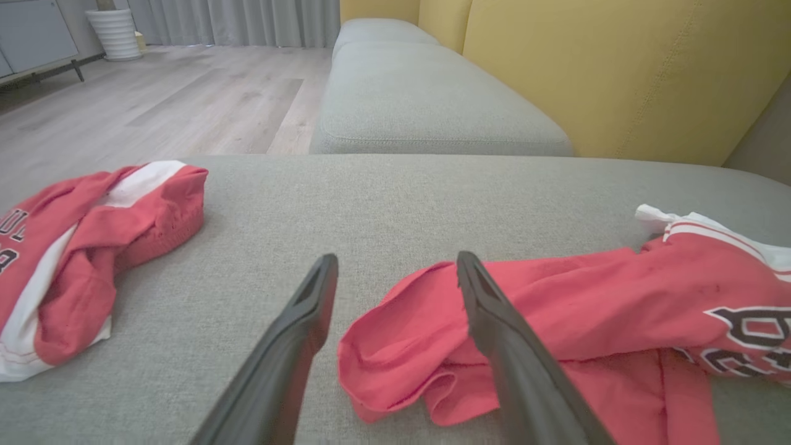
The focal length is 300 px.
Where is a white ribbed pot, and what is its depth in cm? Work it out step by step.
Pixel: (111, 22)
Endpoints: (99, 38), (134, 28)
Apparent span = sqrt((134 - 99)**2 + (38 - 28)**2) = 36 px
Physical span ~ 27.9 cm
Distance = focal length * physical span / apparent span = 300 * 27.9 / 36 = 232.5 cm
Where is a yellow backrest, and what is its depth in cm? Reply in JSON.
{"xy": [655, 75], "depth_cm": 51.5}
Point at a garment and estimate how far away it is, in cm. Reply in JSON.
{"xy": [105, 220], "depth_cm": 22.1}
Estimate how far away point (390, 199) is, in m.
0.324
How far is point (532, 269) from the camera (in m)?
0.222
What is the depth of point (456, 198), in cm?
33.0
